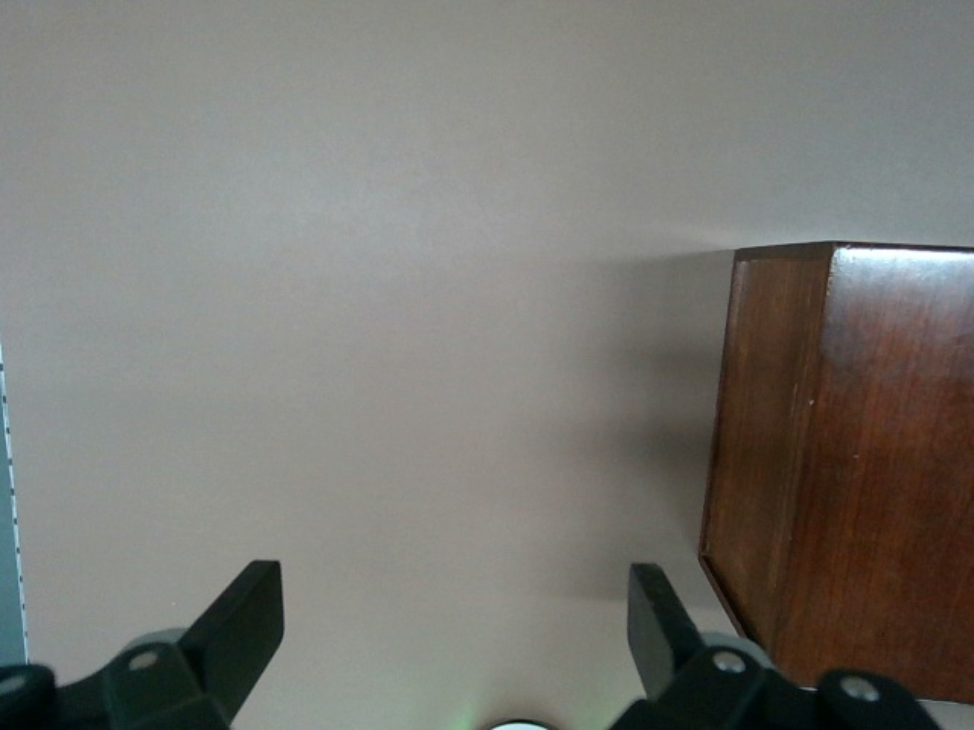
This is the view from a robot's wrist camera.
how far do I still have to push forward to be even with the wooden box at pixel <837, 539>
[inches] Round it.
about 10 inches
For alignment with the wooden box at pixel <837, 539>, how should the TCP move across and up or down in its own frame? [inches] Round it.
right 11 inches; down 3 inches
